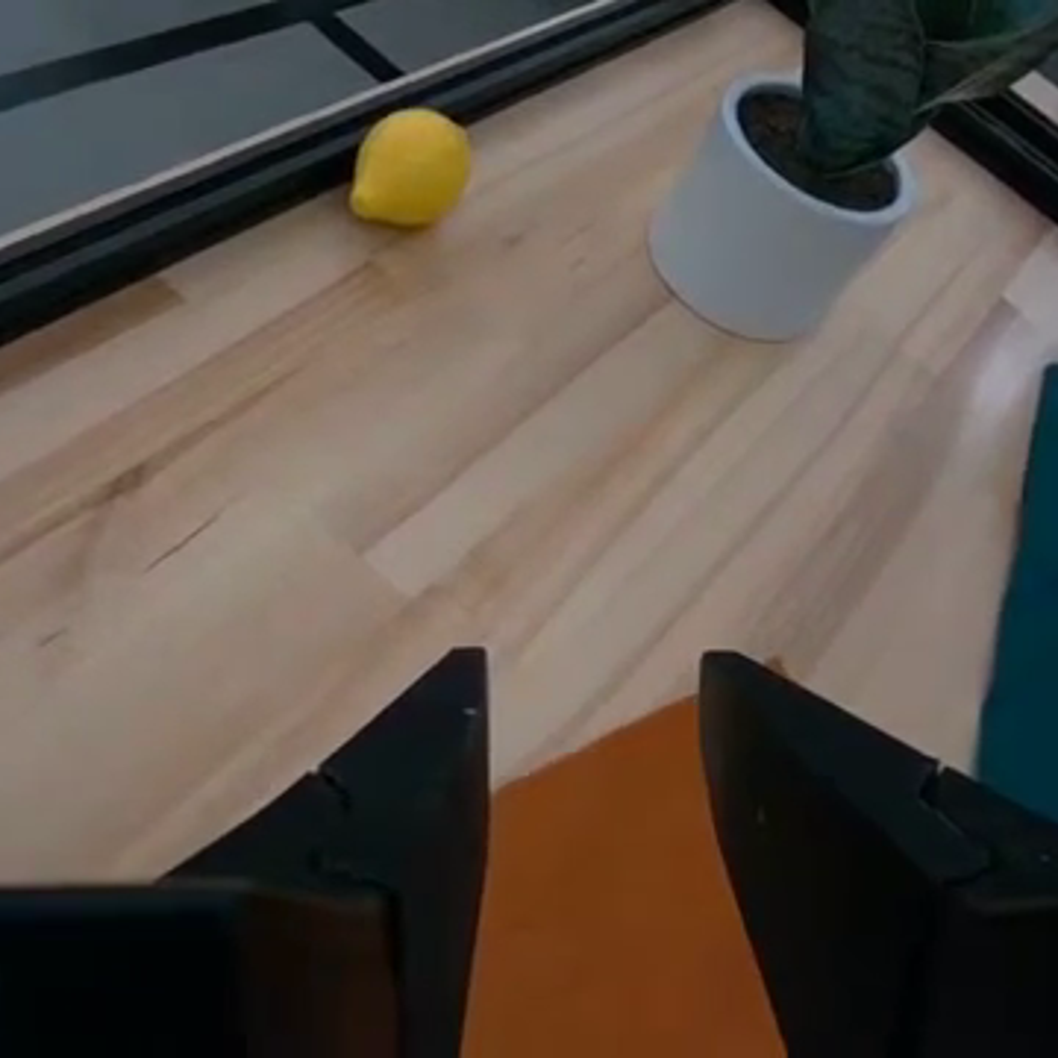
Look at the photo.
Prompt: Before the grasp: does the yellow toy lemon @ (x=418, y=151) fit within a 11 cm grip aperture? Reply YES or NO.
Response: YES

